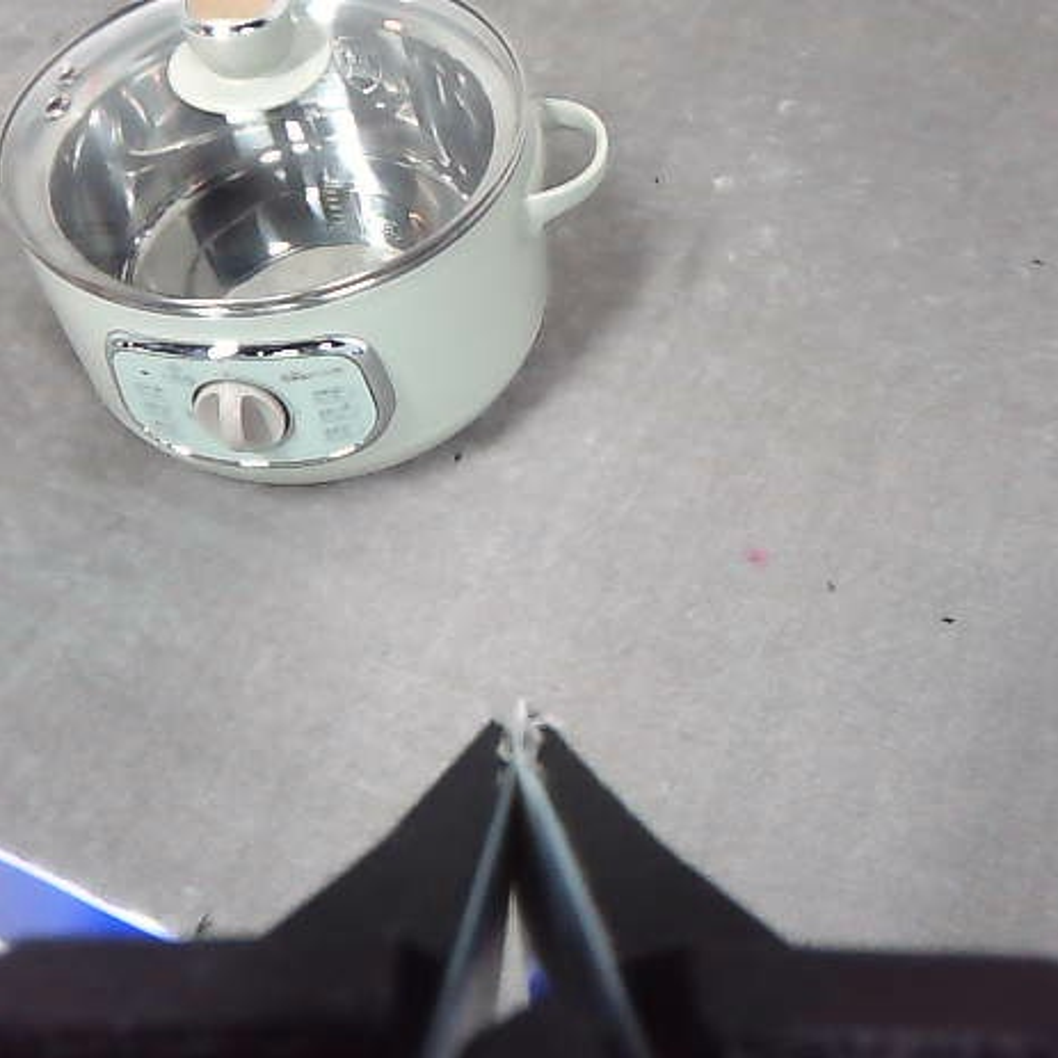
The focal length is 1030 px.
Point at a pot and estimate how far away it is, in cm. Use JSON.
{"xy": [293, 298], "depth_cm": 40.8}
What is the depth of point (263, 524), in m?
0.515
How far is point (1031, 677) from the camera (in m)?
0.452
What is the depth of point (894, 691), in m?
0.452
